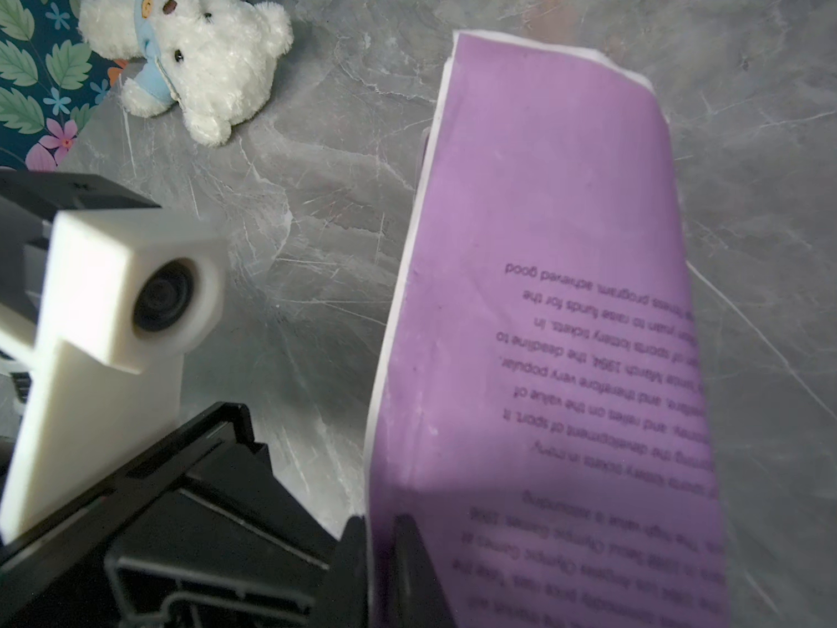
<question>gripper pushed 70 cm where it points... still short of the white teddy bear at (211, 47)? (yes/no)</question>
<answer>no</answer>
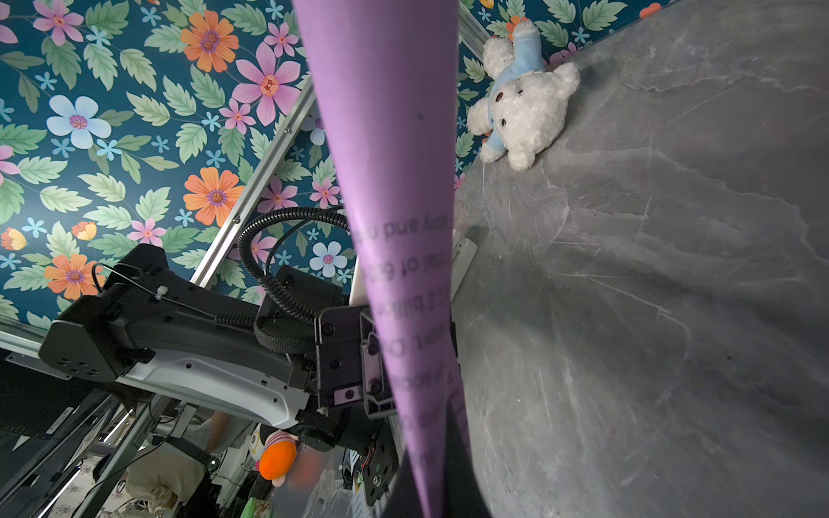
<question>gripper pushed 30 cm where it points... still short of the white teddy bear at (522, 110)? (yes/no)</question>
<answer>yes</answer>
